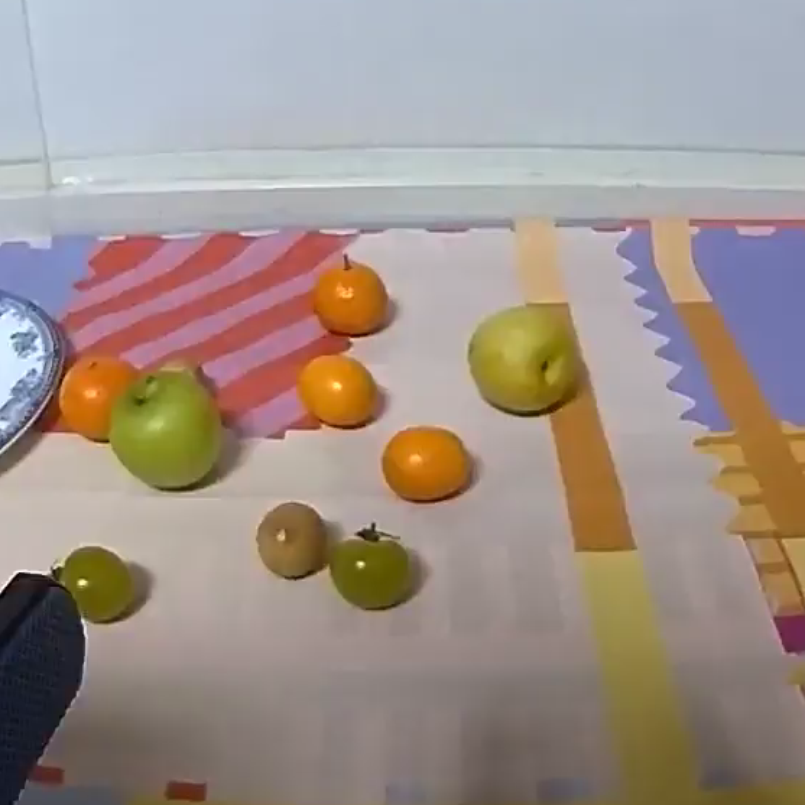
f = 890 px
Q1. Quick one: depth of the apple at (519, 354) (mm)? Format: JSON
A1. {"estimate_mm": 402}

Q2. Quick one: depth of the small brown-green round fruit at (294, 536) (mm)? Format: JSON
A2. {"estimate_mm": 323}

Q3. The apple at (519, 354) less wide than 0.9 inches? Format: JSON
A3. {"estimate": false}

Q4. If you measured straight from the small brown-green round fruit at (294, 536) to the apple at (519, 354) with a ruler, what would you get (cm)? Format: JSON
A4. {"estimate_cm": 13.6}

